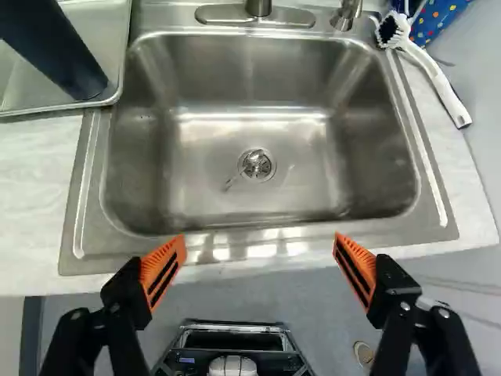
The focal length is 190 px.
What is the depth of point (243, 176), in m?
0.55
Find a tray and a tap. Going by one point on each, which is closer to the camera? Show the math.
Tray: pixel (55, 104), depth: about 30.5 cm
Tap: pixel (258, 9), depth: about 37.1 cm
Comparison: 30.5 < 37.1
Closer to the camera: tray
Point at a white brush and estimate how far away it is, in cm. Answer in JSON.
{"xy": [437, 81], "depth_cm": 39.4}
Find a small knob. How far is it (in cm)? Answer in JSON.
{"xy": [346, 13], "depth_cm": 39.8}
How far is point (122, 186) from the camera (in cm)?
32.6
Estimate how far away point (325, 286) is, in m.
1.14
